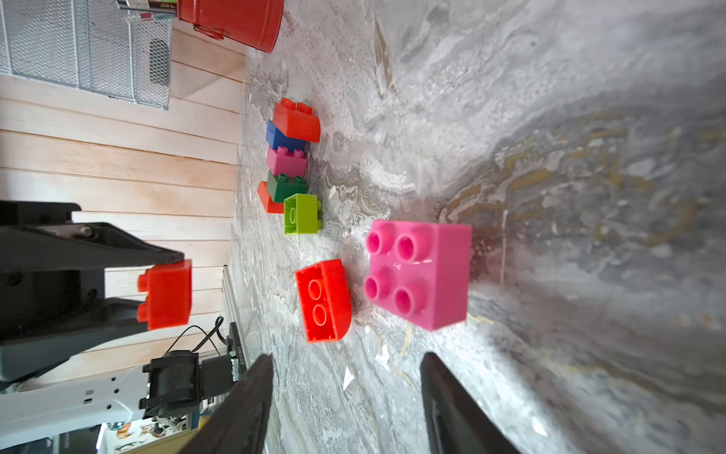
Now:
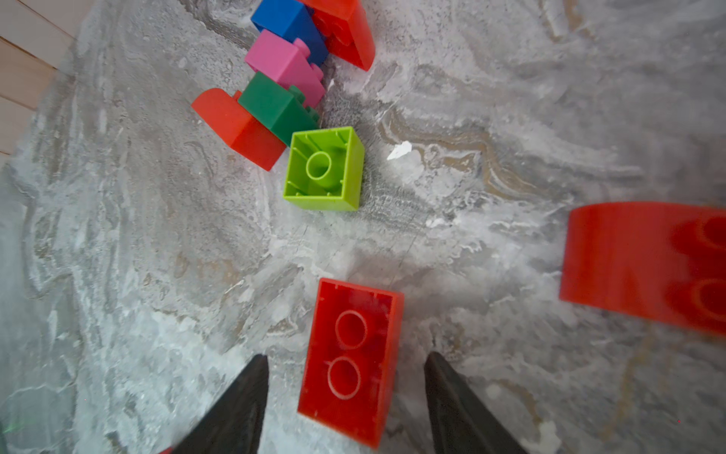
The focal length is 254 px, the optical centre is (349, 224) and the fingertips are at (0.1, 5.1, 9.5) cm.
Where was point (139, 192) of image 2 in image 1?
[263, 232]
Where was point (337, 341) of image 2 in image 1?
[311, 297]
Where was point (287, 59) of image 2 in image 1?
[274, 161]
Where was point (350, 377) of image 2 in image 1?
[322, 314]
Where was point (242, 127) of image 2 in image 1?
[268, 201]
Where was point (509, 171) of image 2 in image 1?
[367, 197]
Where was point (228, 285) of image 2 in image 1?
[291, 278]
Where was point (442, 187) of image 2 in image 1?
[346, 212]
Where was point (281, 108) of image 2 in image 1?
[274, 190]
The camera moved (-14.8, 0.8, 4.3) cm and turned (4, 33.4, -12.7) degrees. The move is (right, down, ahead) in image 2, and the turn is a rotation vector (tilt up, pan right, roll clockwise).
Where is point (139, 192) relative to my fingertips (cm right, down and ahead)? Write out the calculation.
Match in image 1: (263, 232)
Lens distortion: small
Corrected for the turn = (263, 232) rotated by (-4, -33.4, 12.7) degrees = (22, 207)
Shift in x = 22 - 139 = -117 px
Pixels from centre = 22 - 349 = -327 px
Depth = (focal length * move right - pixels from centre * move ahead) / shift = (254 * (-14.8) - (-327) * 4.3) / (-117) = (-3759.2 - (-1406.1)) / (-117) = -2353.1 / (-117) = 20.1 cm
Right of the camera ~ -16.6 cm
Down from the camera ~ -2.3 cm
From the fingertips = (right, down, depth) - fingertips = (-16.6, -2.3, 20.1) - (0.1, 5.1, 9.5) = (-16.7, -7.4, 10.6) cm
Between the fingers? no
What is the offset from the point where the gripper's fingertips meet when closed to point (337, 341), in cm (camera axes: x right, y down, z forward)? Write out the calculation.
Match in image 1: (311, 297)
Lens distortion: small
Corrected for the turn = (311, 297) rotated by (-4, -33.4, 12.7) degrees = (91, 312)
Shift in x = 91 - 337 = -246 px
Pixels from centre = 91 - 349 = -258 px
Depth = (focal length * move right - pixels from centre * move ahead) / shift = (254 * (-14.8) - (-258) * 4.3) / (-246) = (-3759.2 - (-1109.4)) / (-246) = -2649.8 / (-246) = 10.8 cm
Right of the camera ~ -0.5 cm
Down from the camera ~ 4.7 cm
From the fingertips = (right, down, depth) - fingertips = (-0.5, 4.7, 10.8) - (0.1, 5.1, 9.5) = (-0.6, -0.4, 1.3) cm
Between the fingers? maybe
